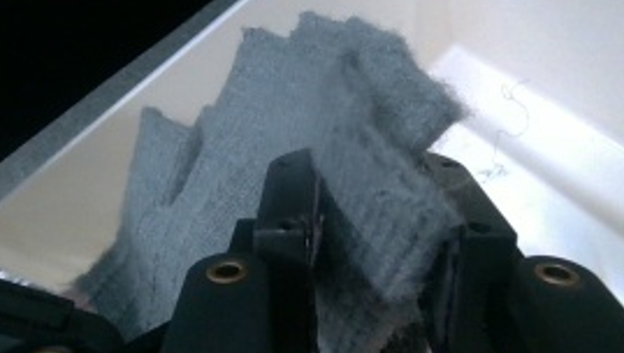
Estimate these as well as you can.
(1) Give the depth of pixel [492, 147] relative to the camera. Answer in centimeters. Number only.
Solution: 30.1
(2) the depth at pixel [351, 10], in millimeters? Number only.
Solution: 273
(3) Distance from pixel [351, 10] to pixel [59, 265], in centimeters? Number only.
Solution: 19.8
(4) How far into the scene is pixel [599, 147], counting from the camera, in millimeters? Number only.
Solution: 282
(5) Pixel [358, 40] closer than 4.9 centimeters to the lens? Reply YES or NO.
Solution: NO
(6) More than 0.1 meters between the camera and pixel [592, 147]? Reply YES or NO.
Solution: YES
